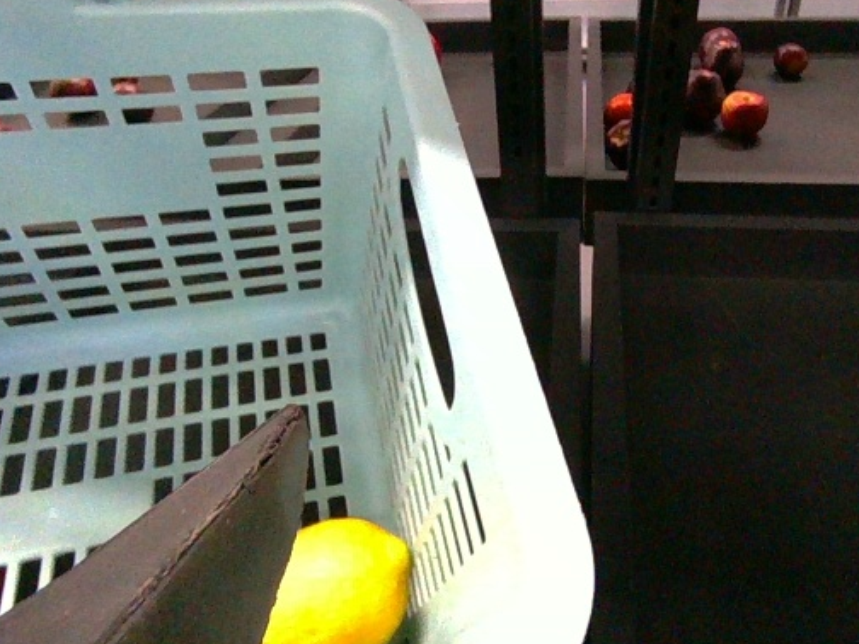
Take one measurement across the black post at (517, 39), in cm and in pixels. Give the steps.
Actual size: about 5.2 cm
Endpoints: (492, 41), (542, 39)
Apparent size = sqrt((542 - 492)^2 + (41 - 39)^2) = 50 px
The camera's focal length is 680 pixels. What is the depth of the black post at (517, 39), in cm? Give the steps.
Depth = focal length * actual size / apparent size = 680 * 5.2 / 50 = 70.7 cm
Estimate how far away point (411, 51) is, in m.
0.28
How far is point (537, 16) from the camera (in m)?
0.70
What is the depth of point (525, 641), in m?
0.14
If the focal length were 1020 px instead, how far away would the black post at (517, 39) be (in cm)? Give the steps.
Depth = focal length * actual size / apparent size = 1020 * 5.2 / 50 = 106.1 cm
